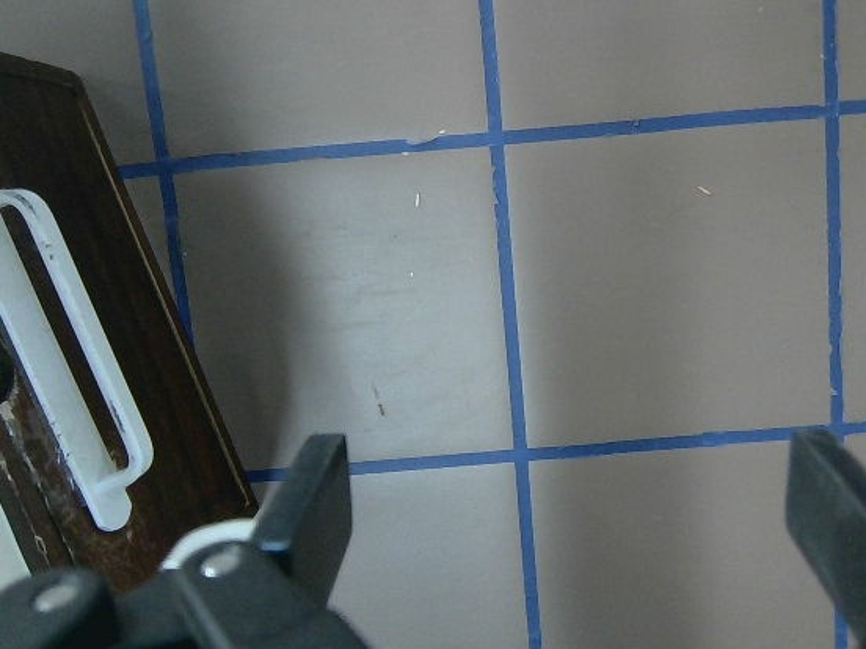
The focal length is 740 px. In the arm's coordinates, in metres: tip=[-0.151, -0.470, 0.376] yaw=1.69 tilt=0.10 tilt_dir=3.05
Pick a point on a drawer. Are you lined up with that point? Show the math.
Drawer: pixel (112, 303)
Going straight down, the gripper lands at: (532, 265)
Offset right in the picture ≈ -0.265 m
Offset up in the picture ≈ -0.012 m
Picture right, in the arm's axes = (cos(yaw), sin(yaw)) = (cos(1.69), sin(1.69)) = (-0.119, 0.993)
Picture up, in the arm's axes = (-sin(yaw), cos(yaw)) = (-0.993, -0.119)
Move = offset right × picture right + offset up × picture up = -0.265 × (-0.119, 0.993) + (-0.012) × (-0.993, -0.119) = (0.043, -0.262) m
Goal = tip + move = (-0.151, -0.470) + (0.043, -0.262) = (-0.108, -0.732) m
Length of the move = √(0.043² + (-0.262)²) = 0.266 m
Lined up (within 0.02 m)? 0.266 ≥ 0.02, so no
